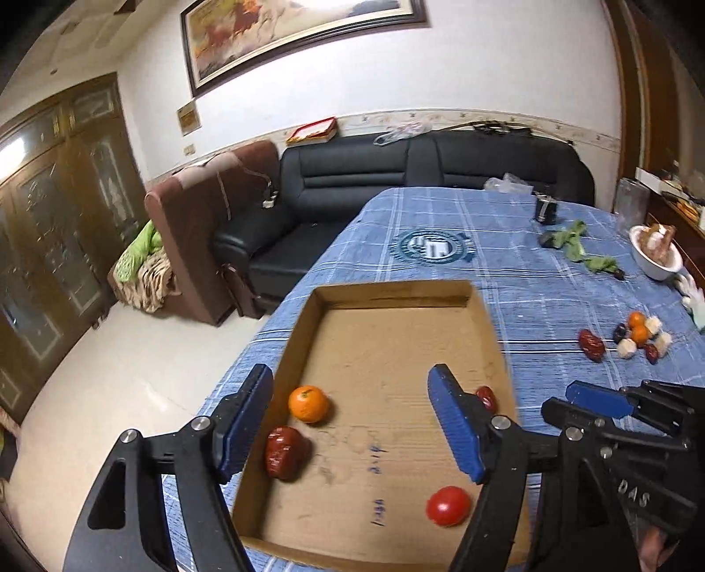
Give me the depth of the point at (379, 230). Reply in plain English.
Maybe 52.8cm.

Depth reading at the point at (417, 210)? Reply in plain English.
That's 58.7cm.

How far back from the lens is the point at (224, 297)? Reply in plain English.
About 154.2cm from the camera.

Along the viewing direction, how far away is the point at (417, 490)? Reply in plain English.
About 16.7cm.

Checking: how far is the point at (417, 490) from the point at (224, 297)? Reply in plain English.
161.4cm or so.

Between the point at (414, 473) and the point at (167, 268), which is further from where the shot was taken? Reply in plain English.
Probably the point at (167, 268).

Guess how far the point at (461, 130) is from the lens. Reply in plain English.
117.2cm, roughly.

Give me the direct distance from the point at (167, 268) to the point at (414, 473). Reply in plain English.
My estimate is 171.5cm.

